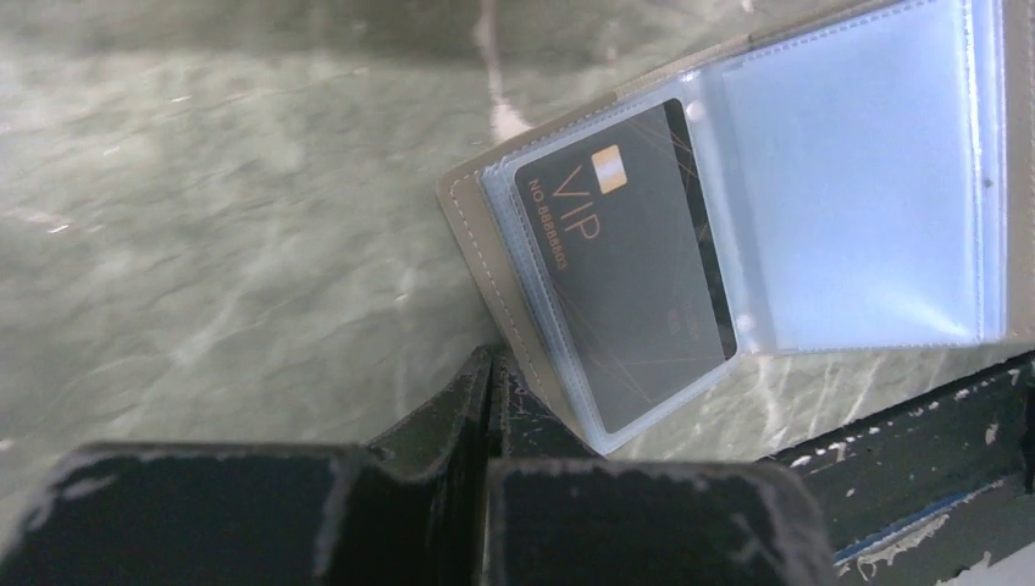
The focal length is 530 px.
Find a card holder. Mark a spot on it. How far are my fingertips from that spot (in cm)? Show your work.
Where the fingertips would meet: at (494, 358), depth ≈ 14.9 cm
Card holder: at (763, 208), depth ≈ 15.3 cm
Forward = object depth - fingertip depth = 15.3 - 14.9 = 0.4 cm
Right of the fingertips ≈ 7.8 cm
Down from the fingertips ≈ -4.3 cm
Straight-line distance = √(forward² + right² + down²) = √(0.4² + 7.8² + (-4.3)²) = 8.9 cm
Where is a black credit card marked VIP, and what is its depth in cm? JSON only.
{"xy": [613, 198], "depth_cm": 14.5}
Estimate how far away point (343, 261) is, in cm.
13.2
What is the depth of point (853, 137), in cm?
13.2
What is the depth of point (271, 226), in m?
0.12
